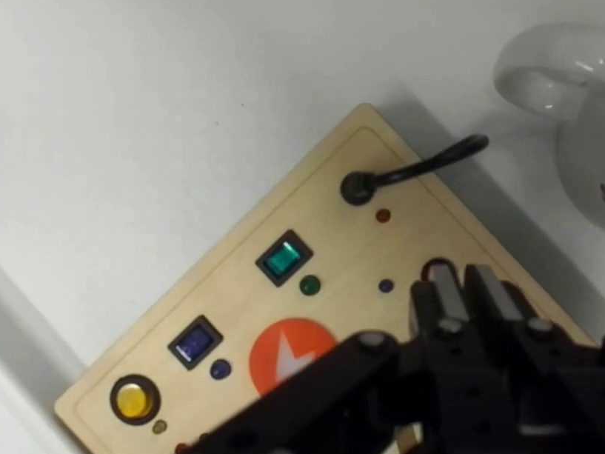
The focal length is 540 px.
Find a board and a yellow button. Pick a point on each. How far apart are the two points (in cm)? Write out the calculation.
Board: pixel (301, 281), depth ≈ 22.7 cm
Yellow button: pixel (133, 401), depth ≈ 23.8 cm
Offset across the image ≈ 9.2 cm
Depth offset = 23.8 - 22.7 = 1.1 cm
Total distance = √(offset across the image² + depth offset²) = √(9.2² + 1.1²) = 9.3 cm
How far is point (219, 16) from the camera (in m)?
0.249
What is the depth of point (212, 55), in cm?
25.2
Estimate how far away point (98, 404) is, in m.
0.242
